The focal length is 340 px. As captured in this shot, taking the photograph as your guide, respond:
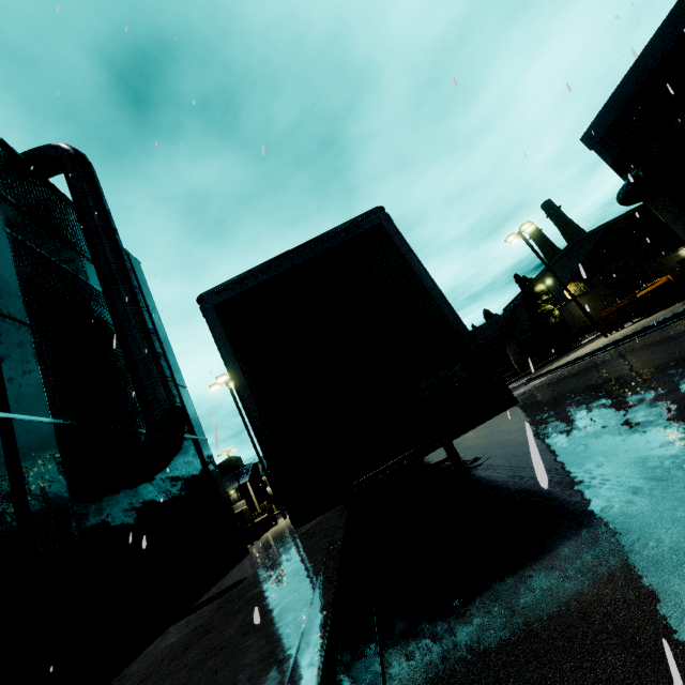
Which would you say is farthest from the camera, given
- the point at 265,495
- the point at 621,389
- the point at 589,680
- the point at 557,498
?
the point at 265,495

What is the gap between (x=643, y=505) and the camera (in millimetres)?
2971

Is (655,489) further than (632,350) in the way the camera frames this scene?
No

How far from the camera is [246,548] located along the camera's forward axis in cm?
1341

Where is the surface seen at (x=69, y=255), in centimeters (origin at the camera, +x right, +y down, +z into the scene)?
(-969, -309, 1213)

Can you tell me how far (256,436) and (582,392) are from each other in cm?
1010

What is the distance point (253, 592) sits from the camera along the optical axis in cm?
650

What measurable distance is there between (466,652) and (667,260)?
135 ft

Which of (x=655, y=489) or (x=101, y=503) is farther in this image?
(x=101, y=503)

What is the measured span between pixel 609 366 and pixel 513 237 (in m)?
17.3

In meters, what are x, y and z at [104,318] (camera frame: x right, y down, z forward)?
(-8.38, -0.85, 12.05)

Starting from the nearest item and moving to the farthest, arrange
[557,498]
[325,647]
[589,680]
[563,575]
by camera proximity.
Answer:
[589,680] < [563,575] < [325,647] < [557,498]

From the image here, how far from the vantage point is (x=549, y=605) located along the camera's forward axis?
95.6 inches

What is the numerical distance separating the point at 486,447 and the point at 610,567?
7.62 m

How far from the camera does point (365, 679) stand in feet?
8.54

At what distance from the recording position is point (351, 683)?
2645 millimetres

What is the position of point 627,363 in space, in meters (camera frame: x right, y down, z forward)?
(8.84, 0.65, 10.61)

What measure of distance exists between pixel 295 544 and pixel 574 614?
28.0ft

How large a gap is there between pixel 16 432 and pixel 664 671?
356 inches

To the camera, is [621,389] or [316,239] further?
[621,389]

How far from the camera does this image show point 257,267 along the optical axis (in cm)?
425

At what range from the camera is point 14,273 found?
334 inches

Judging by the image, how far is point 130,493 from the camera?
8.91 metres
